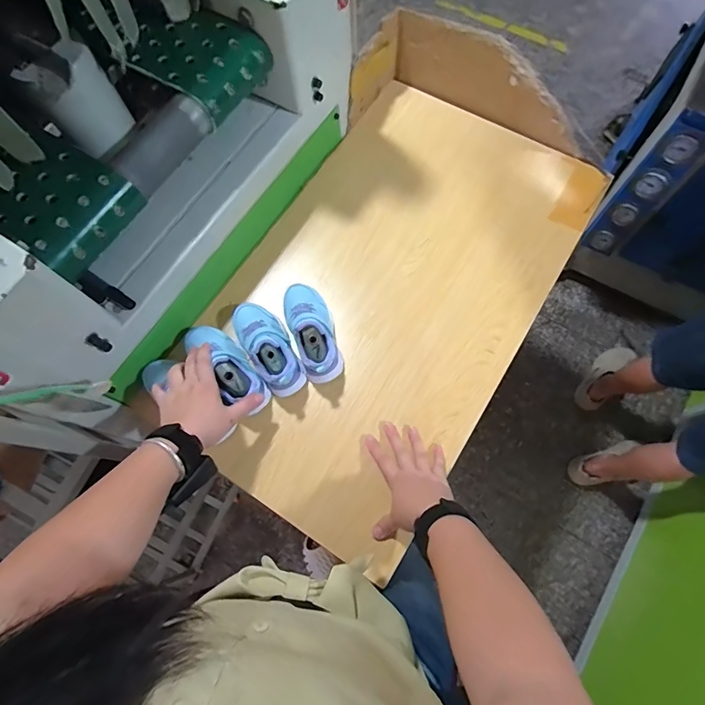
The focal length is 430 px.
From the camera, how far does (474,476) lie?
1341 millimetres

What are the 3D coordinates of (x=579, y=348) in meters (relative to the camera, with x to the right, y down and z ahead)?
(0.786, -0.013, 1.507)

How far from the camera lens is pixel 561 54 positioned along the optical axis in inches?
75.39

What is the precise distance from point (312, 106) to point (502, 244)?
15.53 inches

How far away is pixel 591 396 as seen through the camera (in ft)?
4.491

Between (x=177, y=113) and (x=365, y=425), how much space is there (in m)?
0.498

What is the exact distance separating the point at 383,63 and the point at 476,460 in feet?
3.537

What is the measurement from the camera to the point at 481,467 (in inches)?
53.11

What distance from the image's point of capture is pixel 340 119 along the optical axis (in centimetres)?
79.5

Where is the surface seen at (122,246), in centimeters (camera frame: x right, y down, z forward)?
(-31.7, -14.7, 60.0)

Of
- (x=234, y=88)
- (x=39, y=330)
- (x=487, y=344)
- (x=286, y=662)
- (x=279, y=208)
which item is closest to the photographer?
(x=286, y=662)

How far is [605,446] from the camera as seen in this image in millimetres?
1403

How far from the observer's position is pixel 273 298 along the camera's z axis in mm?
733

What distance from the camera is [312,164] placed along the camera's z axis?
31.44 inches

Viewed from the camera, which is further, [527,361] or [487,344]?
[527,361]

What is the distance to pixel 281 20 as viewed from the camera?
578mm

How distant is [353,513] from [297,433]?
143 millimetres

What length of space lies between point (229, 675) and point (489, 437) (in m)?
1.213

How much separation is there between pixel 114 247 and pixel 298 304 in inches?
10.51

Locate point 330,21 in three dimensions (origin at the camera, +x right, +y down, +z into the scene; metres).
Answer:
(-0.032, -0.485, 0.636)

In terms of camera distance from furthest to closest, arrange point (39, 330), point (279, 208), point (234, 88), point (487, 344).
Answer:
1. point (279, 208)
2. point (487, 344)
3. point (234, 88)
4. point (39, 330)

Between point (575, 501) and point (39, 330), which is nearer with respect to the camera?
point (39, 330)

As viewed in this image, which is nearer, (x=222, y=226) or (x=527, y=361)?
(x=222, y=226)
